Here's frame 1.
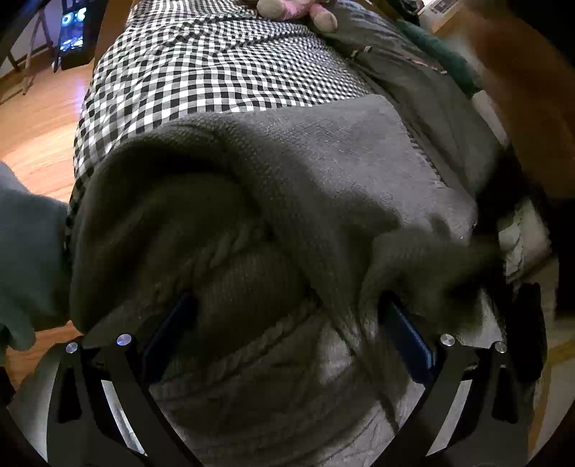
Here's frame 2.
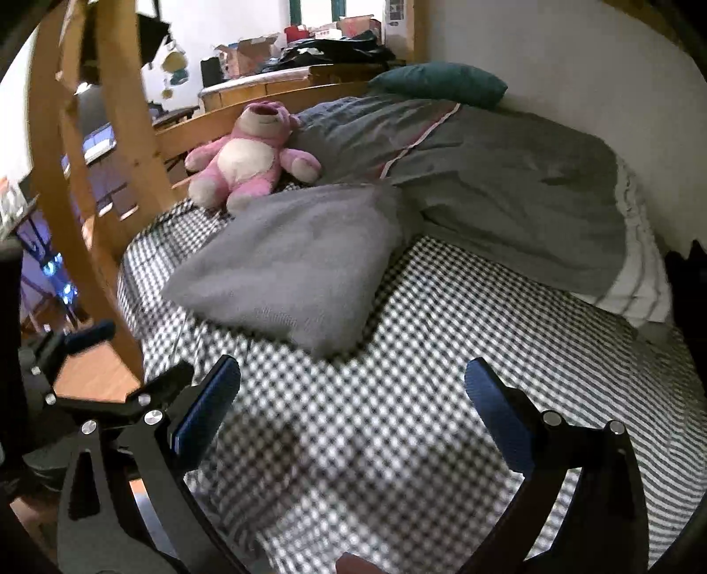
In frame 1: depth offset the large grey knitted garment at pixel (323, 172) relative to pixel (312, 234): 1.0 inches
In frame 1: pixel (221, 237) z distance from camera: 4.0 inches
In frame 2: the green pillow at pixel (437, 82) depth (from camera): 25.1 inches
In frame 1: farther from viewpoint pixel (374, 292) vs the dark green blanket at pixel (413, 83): the dark green blanket at pixel (413, 83)
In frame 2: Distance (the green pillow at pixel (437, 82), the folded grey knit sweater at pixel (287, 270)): 30.2 inches
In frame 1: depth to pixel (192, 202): 4.0 inches
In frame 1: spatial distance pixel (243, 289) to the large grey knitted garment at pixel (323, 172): 3.2 inches
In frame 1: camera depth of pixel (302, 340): 3.9 inches
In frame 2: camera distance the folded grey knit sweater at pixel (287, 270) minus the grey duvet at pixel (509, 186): -4.7 inches
